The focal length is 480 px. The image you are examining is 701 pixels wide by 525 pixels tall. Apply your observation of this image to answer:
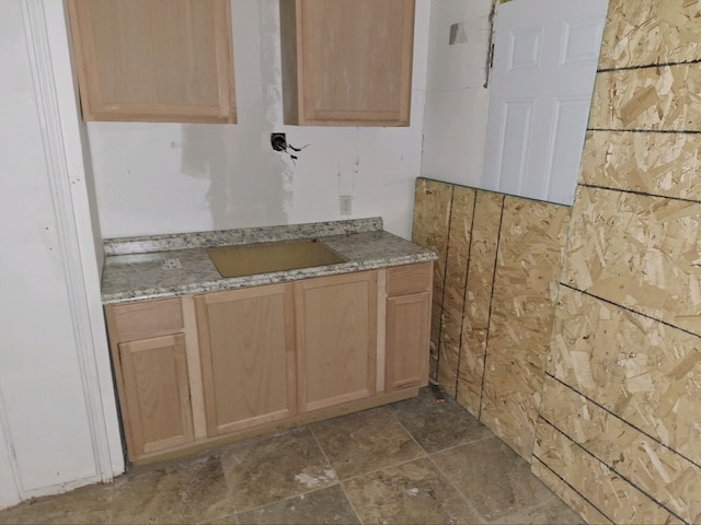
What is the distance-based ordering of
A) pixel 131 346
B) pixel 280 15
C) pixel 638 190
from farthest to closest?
1. pixel 280 15
2. pixel 131 346
3. pixel 638 190

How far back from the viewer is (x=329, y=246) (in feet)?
8.39

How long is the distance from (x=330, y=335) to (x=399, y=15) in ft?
5.01

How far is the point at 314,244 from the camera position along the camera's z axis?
2654 millimetres

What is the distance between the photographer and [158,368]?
201 cm

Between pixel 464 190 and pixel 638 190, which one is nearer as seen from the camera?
pixel 638 190

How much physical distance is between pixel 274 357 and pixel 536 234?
1272 millimetres

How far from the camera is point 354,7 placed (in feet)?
7.01

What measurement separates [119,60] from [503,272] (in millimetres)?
1831

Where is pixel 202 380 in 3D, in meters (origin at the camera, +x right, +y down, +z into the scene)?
(-0.64, 0.51, 2.10)

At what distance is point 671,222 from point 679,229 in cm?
3

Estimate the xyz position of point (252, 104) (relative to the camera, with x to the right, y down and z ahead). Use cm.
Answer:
(-48, -78, 238)

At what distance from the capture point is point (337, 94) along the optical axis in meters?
2.21

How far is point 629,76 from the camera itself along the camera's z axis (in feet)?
5.26

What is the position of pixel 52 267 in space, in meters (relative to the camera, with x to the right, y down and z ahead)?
(-1.09, 0.02, 1.77)

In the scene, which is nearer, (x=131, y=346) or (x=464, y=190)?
(x=131, y=346)

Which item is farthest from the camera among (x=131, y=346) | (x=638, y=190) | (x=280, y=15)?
(x=280, y=15)

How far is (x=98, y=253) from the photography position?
77.5 inches

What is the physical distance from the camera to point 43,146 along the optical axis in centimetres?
166

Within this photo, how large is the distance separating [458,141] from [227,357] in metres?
1.57

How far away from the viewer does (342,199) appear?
107 inches

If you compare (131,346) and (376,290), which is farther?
(376,290)

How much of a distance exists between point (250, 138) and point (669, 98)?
1759mm
